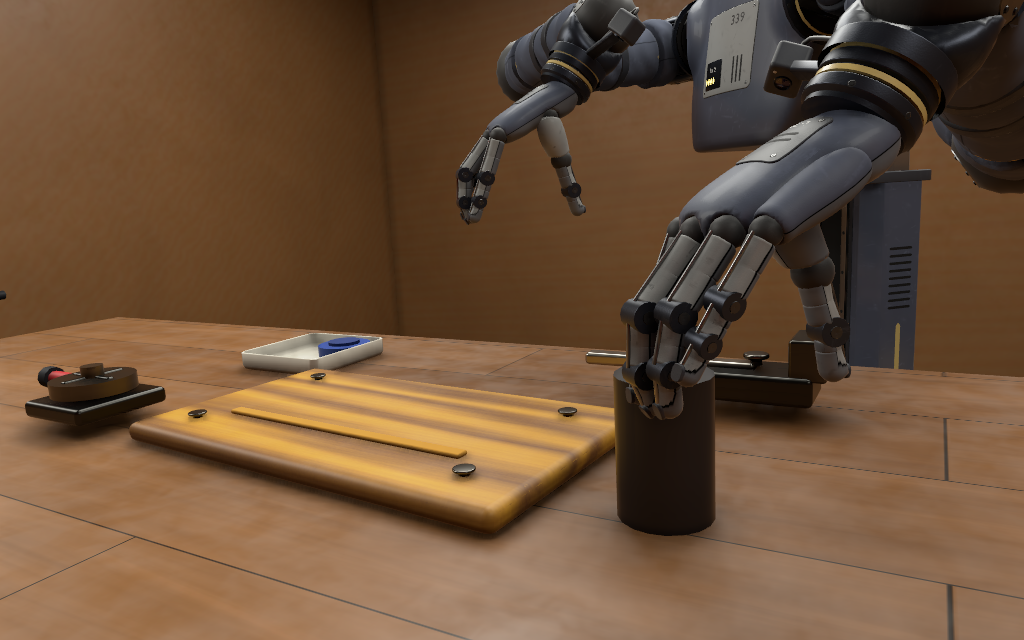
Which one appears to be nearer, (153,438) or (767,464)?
(767,464)

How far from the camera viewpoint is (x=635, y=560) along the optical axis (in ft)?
1.31

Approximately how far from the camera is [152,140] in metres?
2.44

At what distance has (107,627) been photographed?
0.36 m

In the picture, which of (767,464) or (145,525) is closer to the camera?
(145,525)

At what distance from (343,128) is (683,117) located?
4.820 ft

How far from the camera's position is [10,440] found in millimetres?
675

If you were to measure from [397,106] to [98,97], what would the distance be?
137.2 cm

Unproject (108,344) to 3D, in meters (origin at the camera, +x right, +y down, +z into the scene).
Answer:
(-0.626, 0.038, 1.134)

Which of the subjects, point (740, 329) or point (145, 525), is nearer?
point (145, 525)

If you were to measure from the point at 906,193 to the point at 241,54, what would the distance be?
2.45 metres

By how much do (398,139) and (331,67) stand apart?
43.9 centimetres

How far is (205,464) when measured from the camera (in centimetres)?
58.5

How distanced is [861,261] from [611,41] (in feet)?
1.91

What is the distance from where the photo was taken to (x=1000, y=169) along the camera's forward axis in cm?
52.8

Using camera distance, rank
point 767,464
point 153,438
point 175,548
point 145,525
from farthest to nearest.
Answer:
point 153,438
point 767,464
point 145,525
point 175,548

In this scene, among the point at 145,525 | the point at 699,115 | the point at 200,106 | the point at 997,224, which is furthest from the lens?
the point at 200,106

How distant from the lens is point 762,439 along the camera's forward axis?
0.57m

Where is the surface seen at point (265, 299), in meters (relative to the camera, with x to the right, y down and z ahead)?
(-0.973, -0.081, 2.886)

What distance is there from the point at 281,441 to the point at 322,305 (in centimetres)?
266.4

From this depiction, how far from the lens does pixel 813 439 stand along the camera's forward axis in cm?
56.8

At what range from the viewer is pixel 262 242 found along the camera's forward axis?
286.1 centimetres

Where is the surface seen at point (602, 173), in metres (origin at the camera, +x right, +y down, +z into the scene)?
(0.365, -0.590, 2.946)
